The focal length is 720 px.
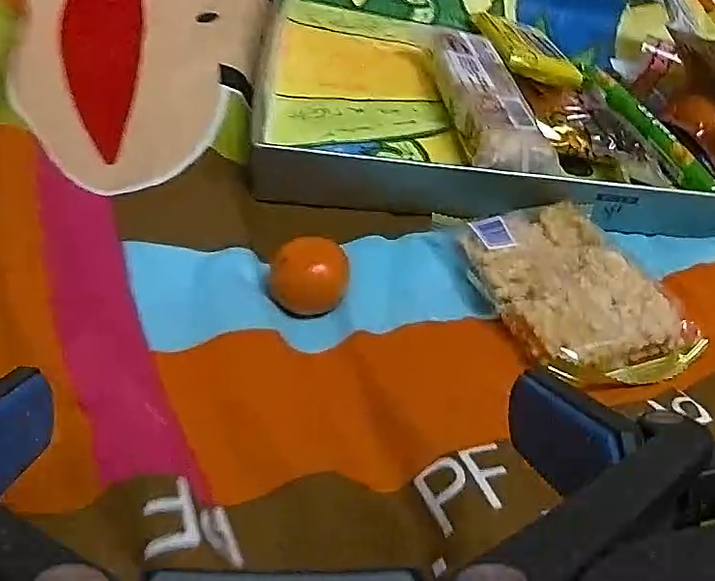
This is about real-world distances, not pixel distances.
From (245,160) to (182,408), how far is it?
160 mm

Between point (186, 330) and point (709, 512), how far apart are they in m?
0.206

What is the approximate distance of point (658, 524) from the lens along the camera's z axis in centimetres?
8.0

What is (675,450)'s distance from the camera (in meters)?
0.090

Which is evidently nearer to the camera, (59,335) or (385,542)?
(385,542)

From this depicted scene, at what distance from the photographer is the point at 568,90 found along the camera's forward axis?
1.383 ft

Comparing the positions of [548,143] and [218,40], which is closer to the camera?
[548,143]

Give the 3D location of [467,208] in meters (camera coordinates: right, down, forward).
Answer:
(0.054, -0.040, 0.348)

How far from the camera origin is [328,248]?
0.292 metres

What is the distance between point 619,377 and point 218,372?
0.500 ft

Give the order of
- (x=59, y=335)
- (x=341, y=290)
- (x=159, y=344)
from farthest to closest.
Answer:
(x=341, y=290) > (x=159, y=344) > (x=59, y=335)

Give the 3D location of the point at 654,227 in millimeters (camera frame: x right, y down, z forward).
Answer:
(159, -30, 357)

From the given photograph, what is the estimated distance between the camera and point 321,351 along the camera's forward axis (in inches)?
10.79

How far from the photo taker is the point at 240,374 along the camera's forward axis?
244mm

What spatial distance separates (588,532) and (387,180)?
0.276m

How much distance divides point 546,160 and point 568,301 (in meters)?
0.094

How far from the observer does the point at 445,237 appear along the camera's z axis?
1.117 feet

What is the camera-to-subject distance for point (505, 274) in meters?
0.301

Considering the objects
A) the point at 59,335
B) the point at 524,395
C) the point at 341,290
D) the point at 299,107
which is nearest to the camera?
the point at 524,395

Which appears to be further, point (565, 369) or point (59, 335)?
point (565, 369)

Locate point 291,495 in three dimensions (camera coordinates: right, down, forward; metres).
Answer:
(-0.018, 0.059, 0.199)

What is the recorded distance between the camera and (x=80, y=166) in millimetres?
312

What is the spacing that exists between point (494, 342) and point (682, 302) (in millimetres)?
105
